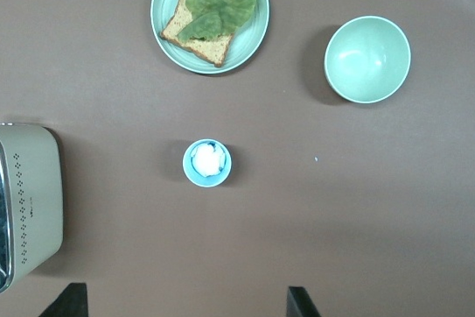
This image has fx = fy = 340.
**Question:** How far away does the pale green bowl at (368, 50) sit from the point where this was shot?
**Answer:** 57 cm

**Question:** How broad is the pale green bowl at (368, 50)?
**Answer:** 13 cm

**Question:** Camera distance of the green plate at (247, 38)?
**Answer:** 58 cm

